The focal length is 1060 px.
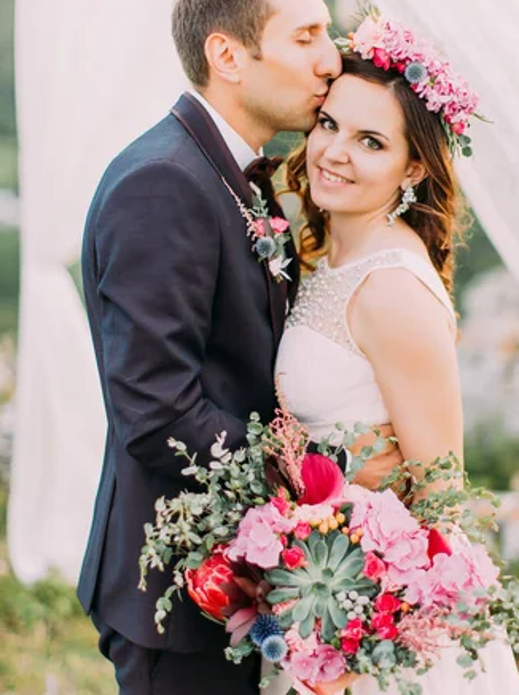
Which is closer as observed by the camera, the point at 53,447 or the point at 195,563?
the point at 195,563

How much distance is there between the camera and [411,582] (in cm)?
171

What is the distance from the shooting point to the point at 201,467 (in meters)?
1.83

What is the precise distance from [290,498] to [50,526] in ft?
7.56

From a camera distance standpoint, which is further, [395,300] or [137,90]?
[137,90]

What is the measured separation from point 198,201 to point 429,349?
0.51 m

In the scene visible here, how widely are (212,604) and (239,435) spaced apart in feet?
1.01

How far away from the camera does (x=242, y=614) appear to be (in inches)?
70.6

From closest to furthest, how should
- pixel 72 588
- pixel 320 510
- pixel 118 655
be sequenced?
1. pixel 320 510
2. pixel 118 655
3. pixel 72 588

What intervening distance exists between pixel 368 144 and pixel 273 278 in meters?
0.34

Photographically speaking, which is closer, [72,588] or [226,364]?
[226,364]

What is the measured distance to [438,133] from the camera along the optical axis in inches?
83.4

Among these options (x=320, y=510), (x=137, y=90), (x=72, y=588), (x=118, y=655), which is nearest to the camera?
(x=320, y=510)

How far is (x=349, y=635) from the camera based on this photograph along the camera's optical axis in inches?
66.7

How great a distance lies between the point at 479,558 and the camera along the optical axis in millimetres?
1771

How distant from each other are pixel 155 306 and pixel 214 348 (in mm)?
204

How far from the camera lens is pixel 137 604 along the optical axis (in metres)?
2.02

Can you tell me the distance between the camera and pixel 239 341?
2012 mm

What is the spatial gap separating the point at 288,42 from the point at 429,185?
1.36 feet

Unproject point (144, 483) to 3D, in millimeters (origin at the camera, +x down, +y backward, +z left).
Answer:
(259, -2034, 220)

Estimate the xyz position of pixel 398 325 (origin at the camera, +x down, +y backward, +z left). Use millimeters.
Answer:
(-40, -1983, -261)

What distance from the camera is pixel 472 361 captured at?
497 cm

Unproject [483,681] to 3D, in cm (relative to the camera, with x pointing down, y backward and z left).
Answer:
(66, -211, -44)
